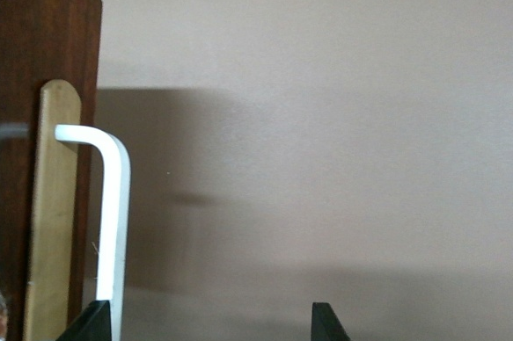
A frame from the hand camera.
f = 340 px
The vertical component of the white handle at pixel (x=113, y=150)'s offset from the gripper axis, in the wrist image, is 0.077 metres up.
From the lens, the white handle at pixel (x=113, y=150) is about 0.153 metres away.
The lateral shift required before the jaws line up with the white handle at pixel (x=113, y=150) is 0.044 metres to the left.
